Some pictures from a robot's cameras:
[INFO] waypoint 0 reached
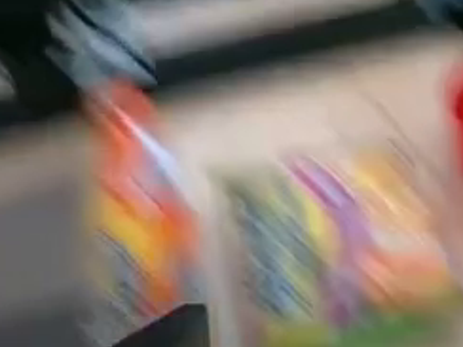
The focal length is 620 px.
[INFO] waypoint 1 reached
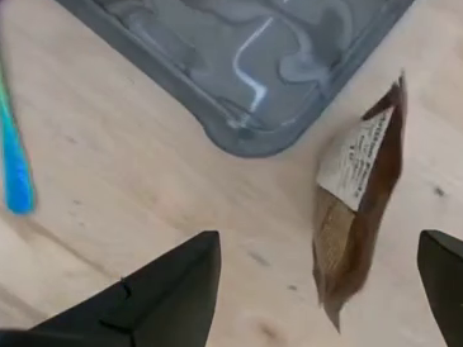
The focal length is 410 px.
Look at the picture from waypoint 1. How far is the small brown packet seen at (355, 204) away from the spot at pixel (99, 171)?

around 17.4 cm

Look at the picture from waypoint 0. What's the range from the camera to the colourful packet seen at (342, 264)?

around 30.4 cm

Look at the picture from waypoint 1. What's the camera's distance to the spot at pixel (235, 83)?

around 23.9 cm

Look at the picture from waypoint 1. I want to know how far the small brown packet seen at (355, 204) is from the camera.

around 13.3 cm

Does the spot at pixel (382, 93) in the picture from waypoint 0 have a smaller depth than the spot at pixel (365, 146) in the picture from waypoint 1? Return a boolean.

false

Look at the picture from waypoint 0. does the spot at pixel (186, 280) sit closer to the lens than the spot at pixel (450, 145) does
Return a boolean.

true

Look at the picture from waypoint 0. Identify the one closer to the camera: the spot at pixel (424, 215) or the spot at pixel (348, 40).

the spot at pixel (424, 215)

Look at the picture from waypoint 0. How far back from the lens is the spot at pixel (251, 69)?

around 52.9 cm

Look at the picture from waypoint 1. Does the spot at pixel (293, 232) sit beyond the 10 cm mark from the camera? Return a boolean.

true

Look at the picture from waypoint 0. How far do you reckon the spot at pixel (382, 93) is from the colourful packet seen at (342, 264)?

around 22.3 cm

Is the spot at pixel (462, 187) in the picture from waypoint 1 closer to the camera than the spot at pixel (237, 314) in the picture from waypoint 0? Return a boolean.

true

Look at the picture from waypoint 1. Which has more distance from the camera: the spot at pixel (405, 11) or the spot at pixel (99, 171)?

the spot at pixel (99, 171)

